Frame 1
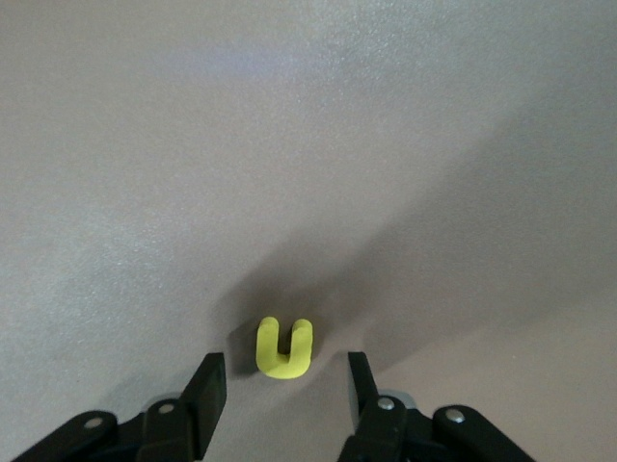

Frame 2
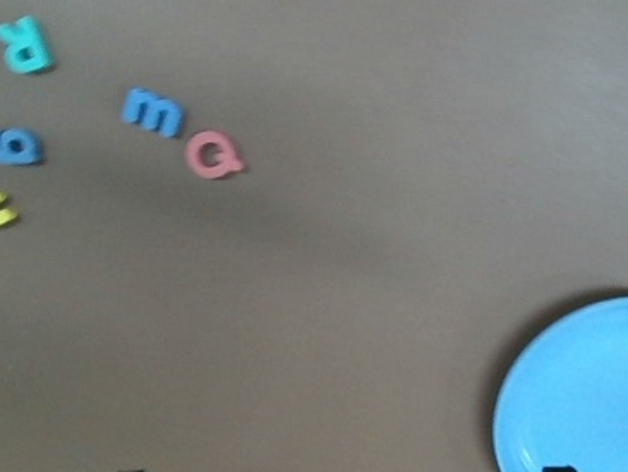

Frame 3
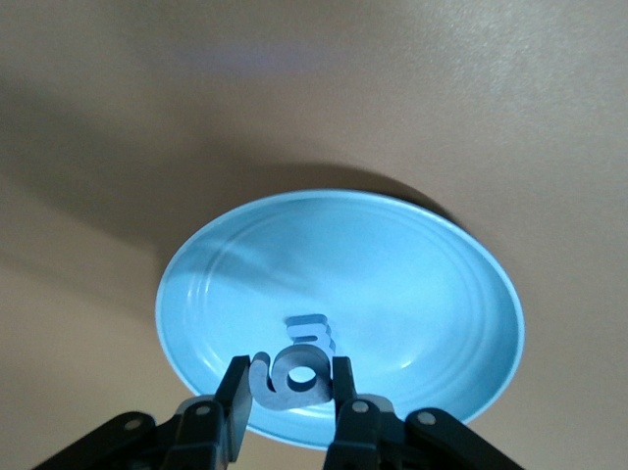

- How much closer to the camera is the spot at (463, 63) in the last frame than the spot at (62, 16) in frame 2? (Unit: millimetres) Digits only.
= 321
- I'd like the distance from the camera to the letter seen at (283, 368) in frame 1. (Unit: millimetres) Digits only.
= 157
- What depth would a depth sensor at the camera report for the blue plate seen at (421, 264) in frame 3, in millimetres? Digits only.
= 194
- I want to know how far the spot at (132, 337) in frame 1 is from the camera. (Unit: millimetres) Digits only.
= 162
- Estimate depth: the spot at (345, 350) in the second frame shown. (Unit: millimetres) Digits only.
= 492
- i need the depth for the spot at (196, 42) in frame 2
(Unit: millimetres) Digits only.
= 460
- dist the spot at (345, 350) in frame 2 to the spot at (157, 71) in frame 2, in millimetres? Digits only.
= 238
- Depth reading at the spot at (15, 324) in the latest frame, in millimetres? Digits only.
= 261
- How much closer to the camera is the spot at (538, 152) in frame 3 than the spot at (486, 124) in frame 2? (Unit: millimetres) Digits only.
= 278
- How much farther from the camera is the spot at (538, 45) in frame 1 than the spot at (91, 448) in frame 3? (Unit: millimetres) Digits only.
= 47
